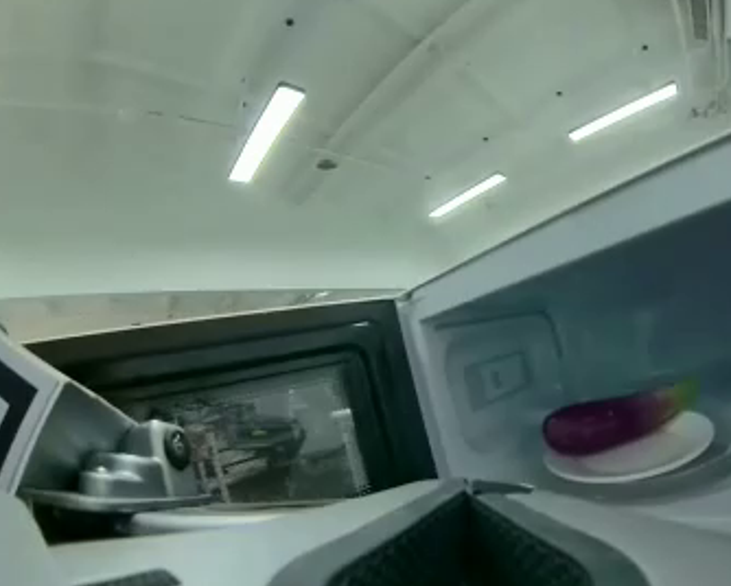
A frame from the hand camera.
what is distance of the surface at (583, 162) to the camera -> Roughly 3.57 metres.
Which is at a greater distance from the camera, the surface at (552, 84) or the surface at (445, 169)? -> The surface at (445, 169).
What distance is the surface at (513, 49) from the camera at? -> Roughly 2.39 metres.
Give me the range from the camera to the surface at (454, 289). -> Roughly 0.27 metres.
